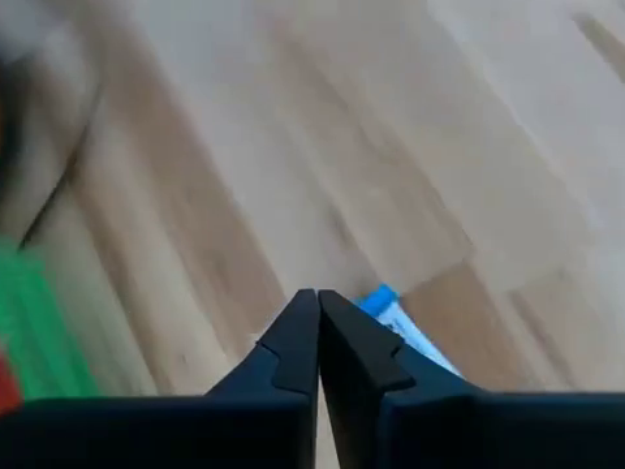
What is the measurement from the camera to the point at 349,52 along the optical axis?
0.217m

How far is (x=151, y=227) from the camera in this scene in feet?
0.755

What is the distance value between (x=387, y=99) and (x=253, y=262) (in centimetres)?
10.5

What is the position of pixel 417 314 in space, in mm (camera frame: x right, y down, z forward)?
(48, 37, 199)

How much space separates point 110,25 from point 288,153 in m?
0.143

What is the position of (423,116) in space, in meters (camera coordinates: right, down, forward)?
(0.053, -0.057, 0.207)

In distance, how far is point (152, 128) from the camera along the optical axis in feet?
0.773

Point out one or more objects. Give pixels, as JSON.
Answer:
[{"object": "candy", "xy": [391, 317]}]

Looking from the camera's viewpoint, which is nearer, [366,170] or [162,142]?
[366,170]

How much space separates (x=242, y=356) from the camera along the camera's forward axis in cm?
21.3

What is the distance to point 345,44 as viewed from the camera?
8.59 inches

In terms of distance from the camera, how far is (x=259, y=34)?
22.8cm

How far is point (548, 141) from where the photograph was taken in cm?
19.6

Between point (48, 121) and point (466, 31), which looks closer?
point (466, 31)

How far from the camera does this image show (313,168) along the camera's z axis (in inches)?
8.48

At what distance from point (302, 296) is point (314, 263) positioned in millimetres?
109

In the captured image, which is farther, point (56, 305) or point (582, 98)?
point (56, 305)
